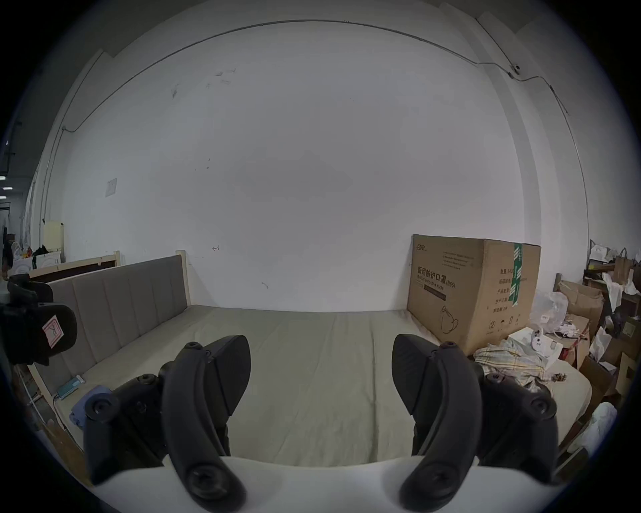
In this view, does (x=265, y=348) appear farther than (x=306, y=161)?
No

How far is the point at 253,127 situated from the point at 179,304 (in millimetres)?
1242

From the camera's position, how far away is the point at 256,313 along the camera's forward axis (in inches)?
42.06

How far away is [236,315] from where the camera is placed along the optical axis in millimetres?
1026

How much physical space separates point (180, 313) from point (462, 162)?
2180mm

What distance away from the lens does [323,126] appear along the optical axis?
1.015m

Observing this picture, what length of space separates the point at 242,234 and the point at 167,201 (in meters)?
0.689

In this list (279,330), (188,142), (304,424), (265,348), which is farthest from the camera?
(188,142)

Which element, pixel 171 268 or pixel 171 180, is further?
pixel 171 180

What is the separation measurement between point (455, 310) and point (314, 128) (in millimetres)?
1263

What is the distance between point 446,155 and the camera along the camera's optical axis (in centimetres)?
101.9

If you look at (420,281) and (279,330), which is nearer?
(279,330)

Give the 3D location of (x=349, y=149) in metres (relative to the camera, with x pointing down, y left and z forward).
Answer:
(-0.661, -0.181, 1.037)

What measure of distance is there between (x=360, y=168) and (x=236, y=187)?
2.520ft

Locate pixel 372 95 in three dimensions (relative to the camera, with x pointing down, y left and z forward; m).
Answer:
(-1.129, -0.363, 0.983)

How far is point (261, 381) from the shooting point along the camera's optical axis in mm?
515

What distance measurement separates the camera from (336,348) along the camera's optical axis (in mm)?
742

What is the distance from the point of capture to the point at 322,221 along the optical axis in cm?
109.0

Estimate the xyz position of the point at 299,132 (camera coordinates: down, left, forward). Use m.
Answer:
(-0.779, 0.131, 1.018)

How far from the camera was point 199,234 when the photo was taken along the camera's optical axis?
1.080 m

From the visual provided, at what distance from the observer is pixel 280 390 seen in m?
0.487

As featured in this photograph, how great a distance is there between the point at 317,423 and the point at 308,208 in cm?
101.0

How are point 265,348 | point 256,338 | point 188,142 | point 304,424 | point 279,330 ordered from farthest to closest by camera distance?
point 188,142
point 279,330
point 256,338
point 265,348
point 304,424
